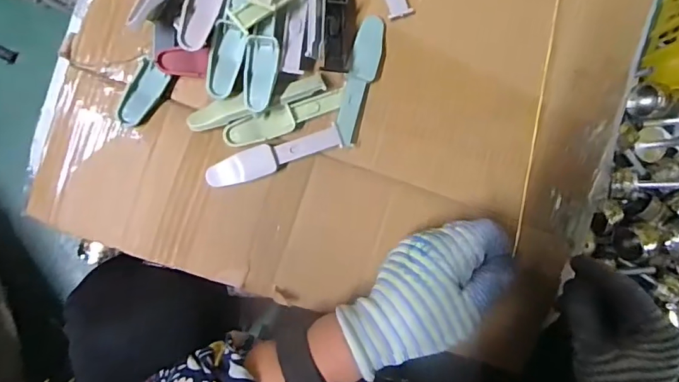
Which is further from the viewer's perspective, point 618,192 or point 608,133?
point 618,192

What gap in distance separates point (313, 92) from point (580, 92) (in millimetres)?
231

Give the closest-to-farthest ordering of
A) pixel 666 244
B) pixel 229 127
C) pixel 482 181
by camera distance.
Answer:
pixel 229 127 < pixel 482 181 < pixel 666 244

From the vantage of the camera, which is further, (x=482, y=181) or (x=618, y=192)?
(x=618, y=192)

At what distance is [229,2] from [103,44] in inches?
4.00

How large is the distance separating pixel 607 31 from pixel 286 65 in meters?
0.280

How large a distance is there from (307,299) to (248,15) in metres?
0.217

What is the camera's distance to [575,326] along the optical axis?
351mm

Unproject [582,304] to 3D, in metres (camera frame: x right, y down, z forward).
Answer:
(0.183, 0.086, 0.350)

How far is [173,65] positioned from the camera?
33.5cm

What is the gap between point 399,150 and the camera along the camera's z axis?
38.1 cm

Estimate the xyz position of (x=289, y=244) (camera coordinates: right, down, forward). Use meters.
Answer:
(-0.039, 0.042, 0.370)

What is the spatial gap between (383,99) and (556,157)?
158mm

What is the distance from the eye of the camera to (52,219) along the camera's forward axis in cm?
35.6

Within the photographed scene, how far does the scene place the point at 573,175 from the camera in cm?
40.1

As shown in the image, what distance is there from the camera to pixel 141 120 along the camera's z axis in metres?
0.345

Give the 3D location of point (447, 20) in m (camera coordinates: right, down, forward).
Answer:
(0.091, -0.143, 0.391)

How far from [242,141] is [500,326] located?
26.6 cm

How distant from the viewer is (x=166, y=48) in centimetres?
33.7

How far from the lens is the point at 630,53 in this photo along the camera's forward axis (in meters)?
0.408

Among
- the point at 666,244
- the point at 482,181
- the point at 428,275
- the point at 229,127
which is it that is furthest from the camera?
the point at 666,244

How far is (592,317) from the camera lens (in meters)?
0.345

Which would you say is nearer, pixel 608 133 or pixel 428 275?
pixel 428 275
